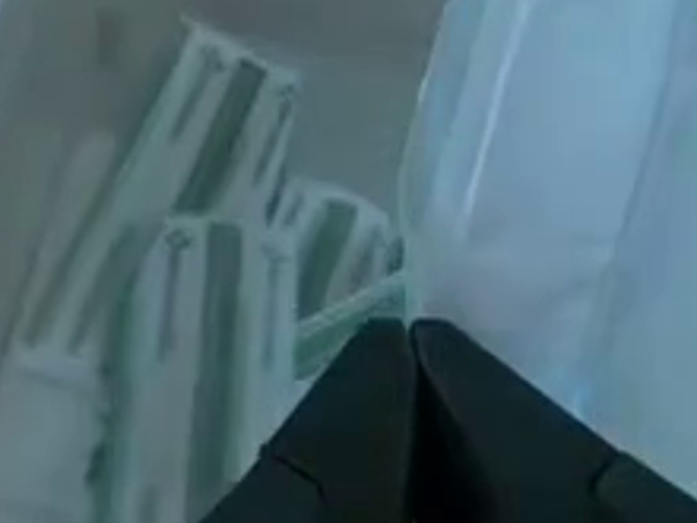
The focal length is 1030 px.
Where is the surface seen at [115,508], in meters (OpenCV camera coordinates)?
(-0.043, 0.046, 0.192)

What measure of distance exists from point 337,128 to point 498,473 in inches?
7.04

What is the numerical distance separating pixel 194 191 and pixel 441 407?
5.87 inches

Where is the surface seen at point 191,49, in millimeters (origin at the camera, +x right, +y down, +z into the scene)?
(-37, -51, 241)

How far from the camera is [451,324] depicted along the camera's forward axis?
4.17 inches

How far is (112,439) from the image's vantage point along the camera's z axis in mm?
198

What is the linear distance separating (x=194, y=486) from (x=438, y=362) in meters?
0.114

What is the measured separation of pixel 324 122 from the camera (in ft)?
0.804

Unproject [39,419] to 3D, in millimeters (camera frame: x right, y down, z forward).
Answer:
(-61, 31, 201)

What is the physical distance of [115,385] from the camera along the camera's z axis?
20.3 cm

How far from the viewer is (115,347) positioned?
206mm

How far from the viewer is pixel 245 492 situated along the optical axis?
6.9 centimetres

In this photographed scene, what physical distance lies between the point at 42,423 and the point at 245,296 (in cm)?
4.8

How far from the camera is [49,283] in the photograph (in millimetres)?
211

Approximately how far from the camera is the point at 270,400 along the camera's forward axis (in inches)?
8.05

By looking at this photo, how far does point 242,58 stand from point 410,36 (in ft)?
0.137

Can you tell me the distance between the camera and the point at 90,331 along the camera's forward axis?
0.683 ft
